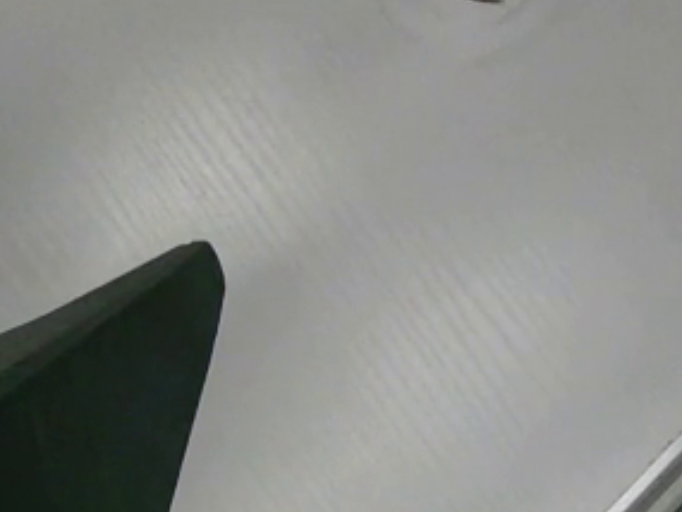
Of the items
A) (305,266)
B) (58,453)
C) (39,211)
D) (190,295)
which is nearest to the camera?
(58,453)

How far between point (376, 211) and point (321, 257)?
25 millimetres

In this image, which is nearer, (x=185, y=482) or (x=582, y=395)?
(x=185, y=482)

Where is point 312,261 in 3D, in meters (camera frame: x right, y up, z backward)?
(-0.011, -0.002, -0.325)

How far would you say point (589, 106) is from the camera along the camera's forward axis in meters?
0.353

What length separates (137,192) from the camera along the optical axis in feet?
1.014

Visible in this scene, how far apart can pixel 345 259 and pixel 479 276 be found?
0.169ft

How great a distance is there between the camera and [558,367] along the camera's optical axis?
0.354 m

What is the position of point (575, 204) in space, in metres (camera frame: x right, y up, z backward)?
(0.088, 0.019, -0.353)

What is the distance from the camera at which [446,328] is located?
34.1 centimetres

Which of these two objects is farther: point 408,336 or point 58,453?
point 408,336

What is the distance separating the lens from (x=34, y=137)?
0.984 ft

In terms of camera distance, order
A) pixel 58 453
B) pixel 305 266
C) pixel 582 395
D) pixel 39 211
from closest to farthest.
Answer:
pixel 58 453 < pixel 39 211 < pixel 305 266 < pixel 582 395

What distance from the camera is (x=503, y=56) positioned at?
0.342 metres

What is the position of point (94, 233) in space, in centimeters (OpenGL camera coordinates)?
(-7.8, 0.8, -30.6)

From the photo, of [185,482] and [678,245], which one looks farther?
[678,245]

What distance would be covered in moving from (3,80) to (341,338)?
0.444ft

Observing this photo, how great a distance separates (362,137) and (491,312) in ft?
0.266

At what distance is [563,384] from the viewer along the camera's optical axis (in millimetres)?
356

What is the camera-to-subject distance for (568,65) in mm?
350

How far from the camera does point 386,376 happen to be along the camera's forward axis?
1.099 feet

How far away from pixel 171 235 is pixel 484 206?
4.39 inches

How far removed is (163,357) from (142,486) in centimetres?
1.7
